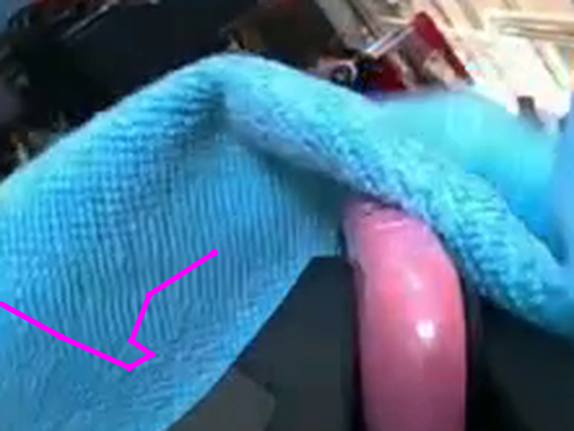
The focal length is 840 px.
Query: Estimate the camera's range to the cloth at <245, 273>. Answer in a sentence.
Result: The distance from the camera to the cloth at <245, 273> is 12.6 cm.
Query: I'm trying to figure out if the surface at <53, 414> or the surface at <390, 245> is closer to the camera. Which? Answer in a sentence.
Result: Looking at the surface at <53, 414> and the surface at <390, 245>, the camera sits closer to the surface at <390, 245>.
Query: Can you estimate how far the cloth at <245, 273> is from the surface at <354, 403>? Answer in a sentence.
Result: The real-world distance between the surface at <354, 403> and the cloth at <245, 273> is approximately 5.4 cm.
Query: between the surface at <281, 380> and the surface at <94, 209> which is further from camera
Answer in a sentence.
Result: As for the surface at <281, 380> and the surface at <94, 209>, the farther away is the surface at <94, 209>.
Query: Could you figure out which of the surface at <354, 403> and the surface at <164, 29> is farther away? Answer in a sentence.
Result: From the camera's viewpoint, the farther of the surface at <354, 403> and the surface at <164, 29> is the surface at <164, 29>.
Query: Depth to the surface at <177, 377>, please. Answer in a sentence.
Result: The camera is separated from the surface at <177, 377> by 12.8 cm.
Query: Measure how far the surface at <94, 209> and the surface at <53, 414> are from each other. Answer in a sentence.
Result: The surface at <94, 209> and the surface at <53, 414> are 3.1 cm apart.
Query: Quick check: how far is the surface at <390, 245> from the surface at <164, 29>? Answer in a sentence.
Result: The Euclidean distance from the surface at <390, 245> to the surface at <164, 29> measures 48.4 cm.
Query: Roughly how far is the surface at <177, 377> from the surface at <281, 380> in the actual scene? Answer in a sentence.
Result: The surface at <281, 380> lies at a distance from the surface at <177, 377> of about 5.9 cm.
